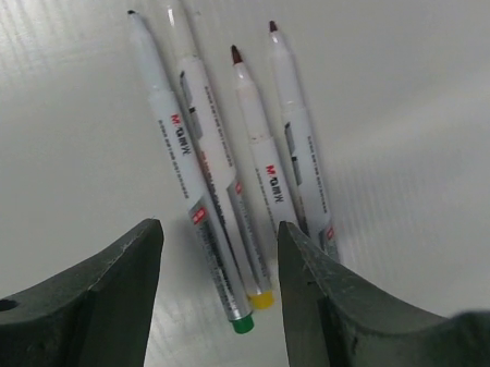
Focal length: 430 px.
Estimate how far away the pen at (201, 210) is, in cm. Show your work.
Actual size: about 13.2 cm
Endpoints: (130, 10), (245, 332)
Apparent size = sqrt((245 - 130)^2 + (332 - 10)^2) = 342 px
Depth = focal length * actual size / apparent size = 430 * 13.2 / 342 = 16.6 cm
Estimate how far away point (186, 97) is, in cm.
15.7
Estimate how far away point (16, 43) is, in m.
0.150
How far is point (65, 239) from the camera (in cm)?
16.5
